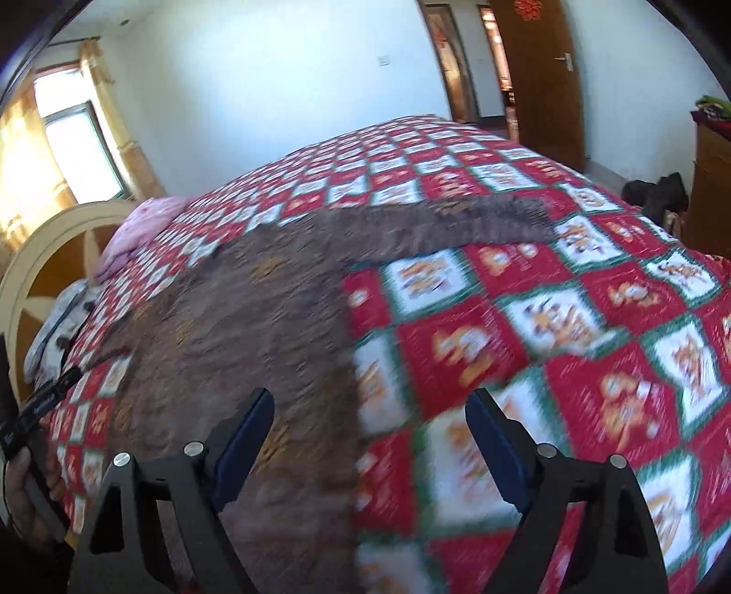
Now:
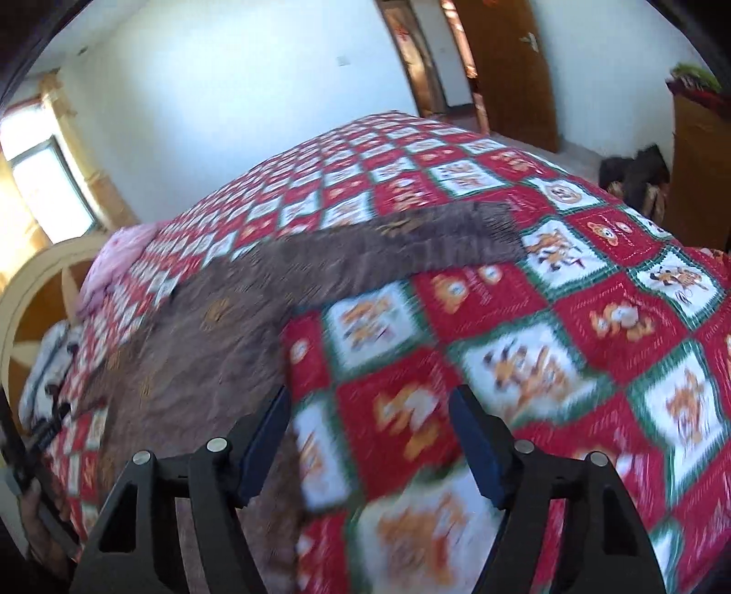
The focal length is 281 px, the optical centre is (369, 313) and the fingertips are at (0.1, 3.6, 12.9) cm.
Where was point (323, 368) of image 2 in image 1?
[383, 311]
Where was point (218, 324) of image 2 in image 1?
[270, 276]
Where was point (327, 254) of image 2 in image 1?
[383, 224]
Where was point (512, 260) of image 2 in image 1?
[545, 241]
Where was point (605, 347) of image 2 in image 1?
[621, 311]
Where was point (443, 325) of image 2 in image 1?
[490, 283]
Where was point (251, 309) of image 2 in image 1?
[306, 264]
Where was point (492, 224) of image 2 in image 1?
[530, 211]
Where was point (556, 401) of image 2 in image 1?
[583, 345]
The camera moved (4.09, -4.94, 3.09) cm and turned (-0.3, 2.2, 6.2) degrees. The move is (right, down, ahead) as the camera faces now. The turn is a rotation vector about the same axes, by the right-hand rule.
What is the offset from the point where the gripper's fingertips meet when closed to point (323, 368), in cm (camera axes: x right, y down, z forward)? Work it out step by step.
Match in image 1: (383, 311)
Lens distortion: small
Corrected for the turn = (383, 311) rotated by (0.3, -2.2, -6.2) degrees = (372, 309)
Shift in y = 309 - 368 = -59 px
Pixels from centre = 309 - 313 = -4 px
Depth = (focal length * move down - pixels from centre * move ahead) / shift = (281 * (-4.94) - (-4) * 3.09) / (-59) = (-1388.14 - (-12.36)) / (-59) = -1375.78 / (-59) = 23.3 cm
Right of the camera = (x - centre x) * depth / focal length = (323 - 369) * 23.3 / 281 = -3.8 cm
Down from the camera = (y - centre y) * depth / focal length = (368 - 313) * 23.3 / 281 = 4.6 cm
From the fingertips = (right, down, depth) - fingertips = (-3.8, 4.6, 23.3) - (0.1, 3.6, 12.9) = (-3.9, 1.0, 10.4) cm
Would the fingertips close on that exact spot? no
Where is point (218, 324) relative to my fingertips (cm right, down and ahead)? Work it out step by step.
Match in image 1: (270, 276)
Lens distortion: too large to triangulate
Depth ≈ 31.5 cm
Right of the camera ≈ -18.8 cm
Down from the camera ≈ 1.3 cm
From the fingertips = (right, down, depth) - fingertips = (-18.8, 1.3, 31.5) - (0.1, 3.6, 12.9) = (-18.9, -2.3, 18.6) cm
Would the fingertips close on that exact spot? no
